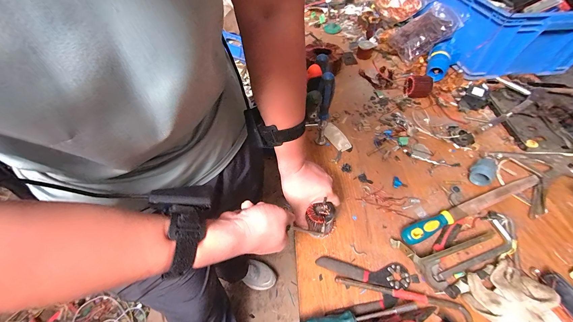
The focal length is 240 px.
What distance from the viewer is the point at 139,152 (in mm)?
242

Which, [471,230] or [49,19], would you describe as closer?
[49,19]

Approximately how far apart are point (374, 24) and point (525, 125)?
0.562 m

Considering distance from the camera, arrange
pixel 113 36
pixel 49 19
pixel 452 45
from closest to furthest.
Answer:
pixel 49 19 < pixel 113 36 < pixel 452 45

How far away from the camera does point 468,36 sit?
71.4 centimetres

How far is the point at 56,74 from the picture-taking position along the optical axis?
0.157 metres

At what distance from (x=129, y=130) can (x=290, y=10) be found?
8.15 inches

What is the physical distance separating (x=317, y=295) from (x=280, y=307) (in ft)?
2.410

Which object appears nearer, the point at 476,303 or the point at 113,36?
the point at 113,36

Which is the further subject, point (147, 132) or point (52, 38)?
point (147, 132)

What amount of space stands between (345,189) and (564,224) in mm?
424

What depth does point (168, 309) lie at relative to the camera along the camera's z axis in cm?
50.2

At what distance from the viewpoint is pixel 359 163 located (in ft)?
1.836

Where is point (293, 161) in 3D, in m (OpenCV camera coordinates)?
(0.011, 0.000, 0.389)

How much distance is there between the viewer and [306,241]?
1.489ft

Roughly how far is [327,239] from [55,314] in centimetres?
137.4

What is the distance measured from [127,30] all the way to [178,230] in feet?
0.578

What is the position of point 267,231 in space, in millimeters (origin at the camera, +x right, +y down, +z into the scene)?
(-23, 87, 298)

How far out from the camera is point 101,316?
3.470 ft

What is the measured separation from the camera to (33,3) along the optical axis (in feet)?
0.453

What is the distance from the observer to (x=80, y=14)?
0.152m

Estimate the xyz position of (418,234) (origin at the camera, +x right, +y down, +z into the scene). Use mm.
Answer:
(231, 129, 422)

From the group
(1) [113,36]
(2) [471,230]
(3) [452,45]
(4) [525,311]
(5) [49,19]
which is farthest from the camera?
(3) [452,45]
